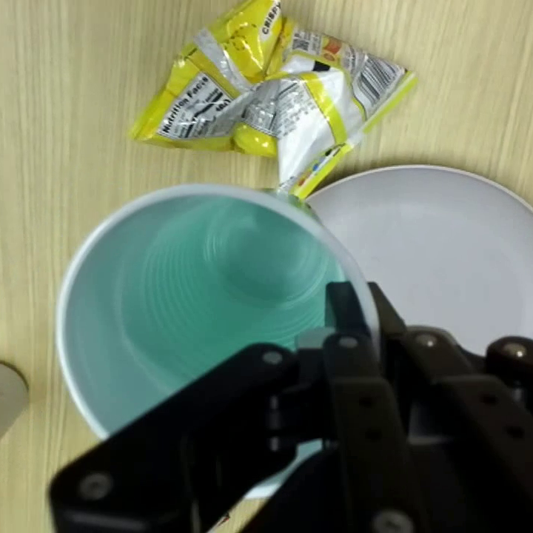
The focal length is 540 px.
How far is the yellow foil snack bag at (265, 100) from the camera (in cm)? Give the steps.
Physical span ~ 12.1 cm
Opposite edges: (180, 55), (352, 147)
Span in pixels = sqrt((352 - 180)**2 + (147 - 55)**2) = 195 px
Depth = focal length * physical span / span in pixels = 540 * 12.1 / 195 = 33.5 cm
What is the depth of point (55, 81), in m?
0.378
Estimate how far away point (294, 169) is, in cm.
34.1
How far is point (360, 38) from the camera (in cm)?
36.1
